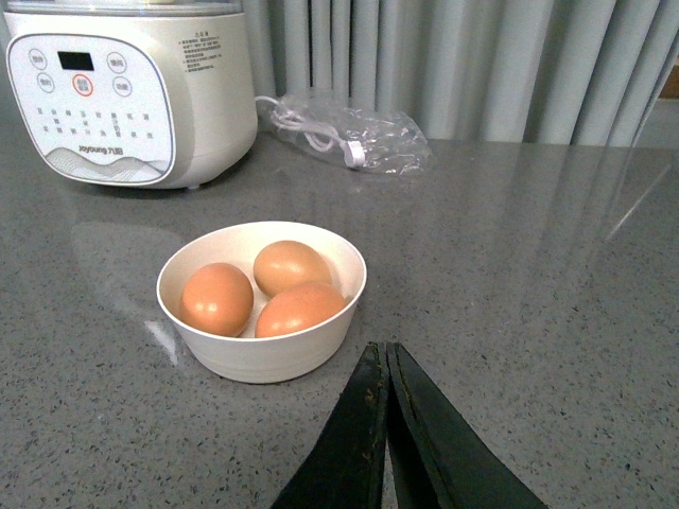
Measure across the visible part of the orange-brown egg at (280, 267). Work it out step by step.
Real span ≈ 4.6 cm
Opposite edges: (253, 273), (322, 258)
Span in pixels = √((322 - 253)² + (273 - 258)²) = 71 px
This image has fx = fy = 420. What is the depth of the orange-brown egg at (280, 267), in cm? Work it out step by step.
Distance = focal length × real span / span in pixels = 420 × 4.6 / 71 = 27.2 cm
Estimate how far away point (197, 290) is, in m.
0.243
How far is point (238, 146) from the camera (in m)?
0.477
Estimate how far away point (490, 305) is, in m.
0.301
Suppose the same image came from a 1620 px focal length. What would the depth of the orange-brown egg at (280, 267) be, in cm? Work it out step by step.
Distance = focal length × real span / span in pixels = 1620 × 4.6 / 71 = 105.0 cm
